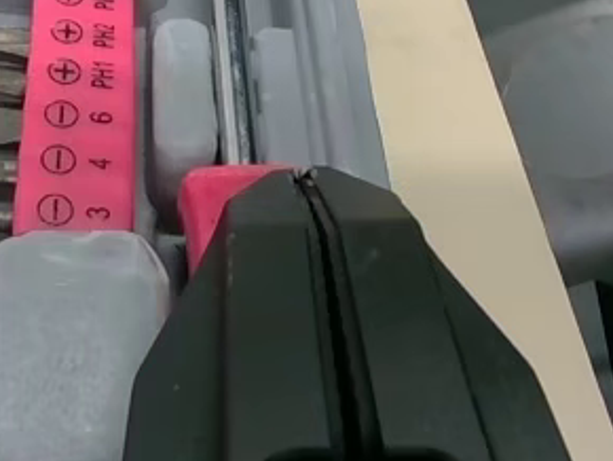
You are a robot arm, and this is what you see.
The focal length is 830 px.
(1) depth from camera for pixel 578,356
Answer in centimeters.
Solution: roughly 14.5 centimeters
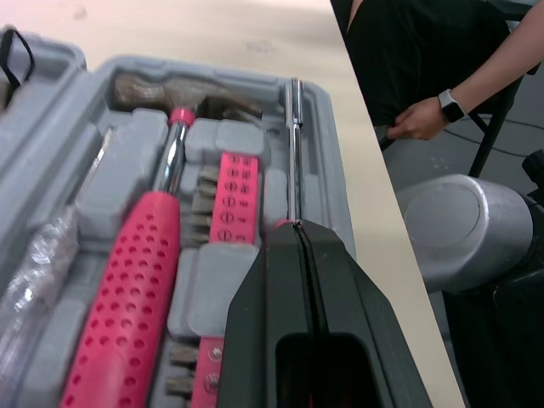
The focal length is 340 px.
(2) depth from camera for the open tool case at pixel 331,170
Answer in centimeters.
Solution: roughly 14.2 centimeters
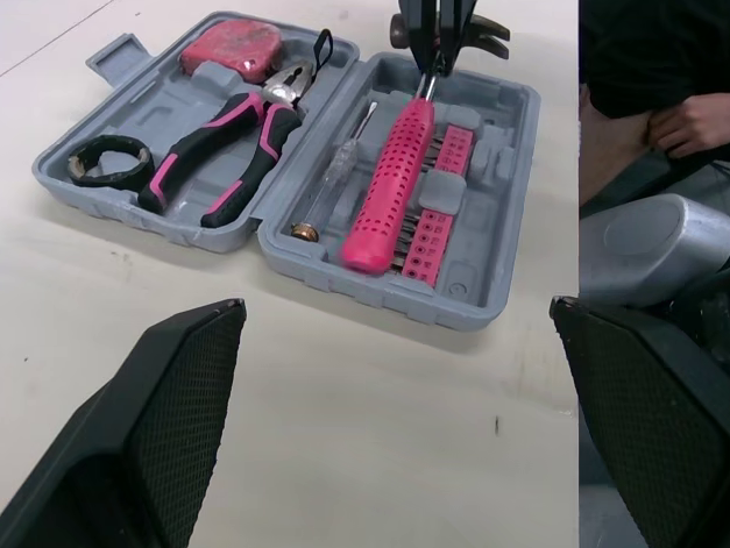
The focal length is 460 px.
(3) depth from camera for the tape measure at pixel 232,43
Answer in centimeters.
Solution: roughly 31.2 centimeters
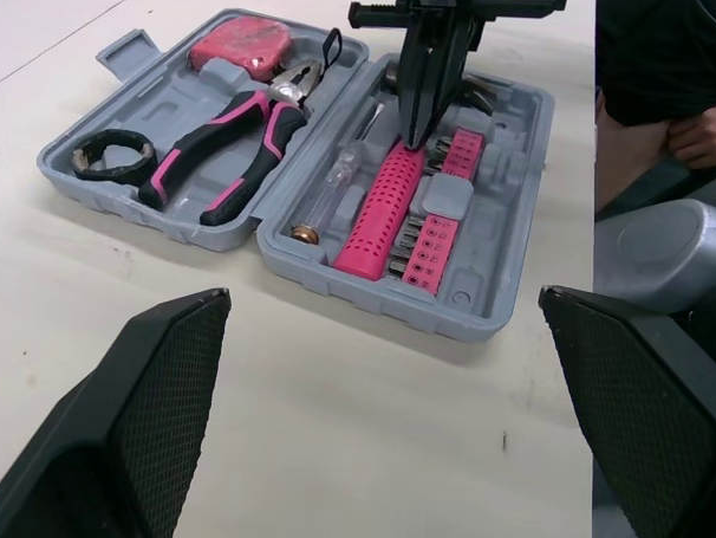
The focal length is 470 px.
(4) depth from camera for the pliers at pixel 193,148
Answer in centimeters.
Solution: roughly 24.7 centimeters
